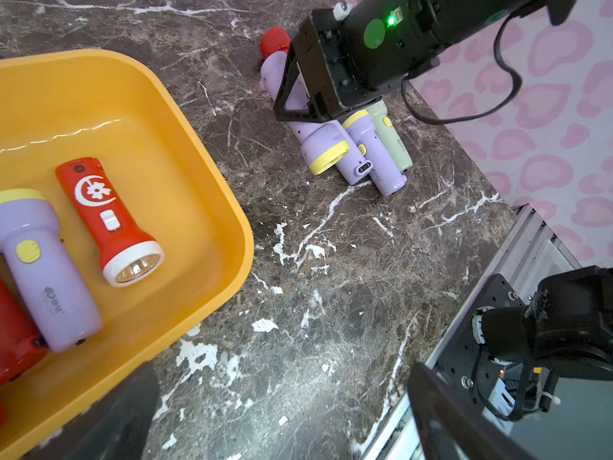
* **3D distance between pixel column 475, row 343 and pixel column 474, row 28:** 34.3cm
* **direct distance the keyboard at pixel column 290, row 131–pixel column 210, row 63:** Not in view
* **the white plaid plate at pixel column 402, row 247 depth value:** No white plaid plate in this image
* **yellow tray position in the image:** column 200, row 167
